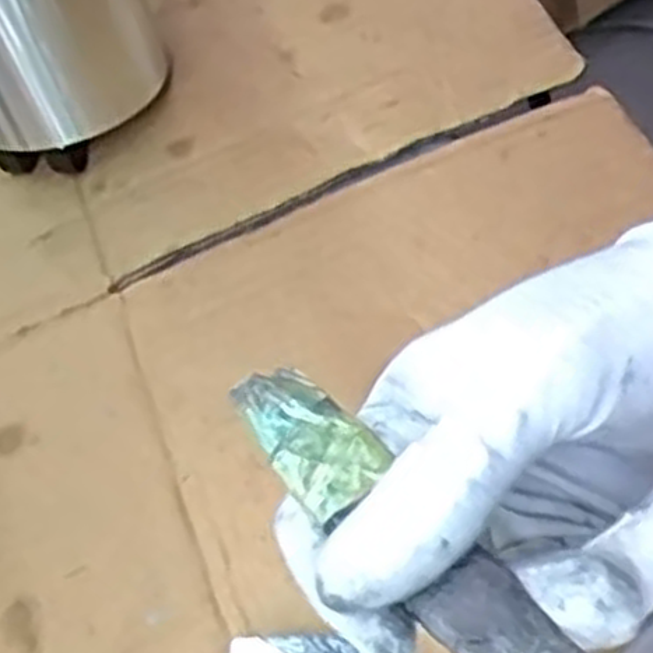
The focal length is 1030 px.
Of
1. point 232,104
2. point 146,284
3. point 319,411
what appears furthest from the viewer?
point 232,104

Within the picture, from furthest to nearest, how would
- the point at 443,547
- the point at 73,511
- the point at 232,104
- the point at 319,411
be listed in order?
1. the point at 232,104
2. the point at 73,511
3. the point at 319,411
4. the point at 443,547

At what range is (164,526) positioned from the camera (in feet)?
1.134

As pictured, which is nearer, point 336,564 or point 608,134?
point 336,564

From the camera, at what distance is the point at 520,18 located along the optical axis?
1.424 feet

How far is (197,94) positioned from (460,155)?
4.90 inches

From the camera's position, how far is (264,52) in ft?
1.501

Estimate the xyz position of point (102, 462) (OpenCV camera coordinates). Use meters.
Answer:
(-0.075, 0.047, 0.367)

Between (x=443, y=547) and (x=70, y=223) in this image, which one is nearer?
(x=443, y=547)

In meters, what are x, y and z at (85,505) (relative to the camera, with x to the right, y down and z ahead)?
(-0.079, 0.060, 0.357)

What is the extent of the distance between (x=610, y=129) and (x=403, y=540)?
0.794 feet

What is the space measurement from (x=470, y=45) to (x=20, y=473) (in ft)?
0.796

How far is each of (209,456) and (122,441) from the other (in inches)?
1.41

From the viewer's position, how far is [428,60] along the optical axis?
43.1cm

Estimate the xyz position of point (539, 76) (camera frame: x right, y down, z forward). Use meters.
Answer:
(0.086, -0.101, 0.411)

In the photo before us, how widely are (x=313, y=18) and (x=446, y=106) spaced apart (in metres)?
0.086

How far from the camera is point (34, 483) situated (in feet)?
1.213

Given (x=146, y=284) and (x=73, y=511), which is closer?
(x=73, y=511)

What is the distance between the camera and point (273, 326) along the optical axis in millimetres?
377

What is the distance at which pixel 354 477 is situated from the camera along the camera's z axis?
23.0 centimetres

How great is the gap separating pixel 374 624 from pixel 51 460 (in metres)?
0.203

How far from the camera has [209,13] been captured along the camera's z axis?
485 millimetres

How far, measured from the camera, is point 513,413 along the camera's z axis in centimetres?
20.8
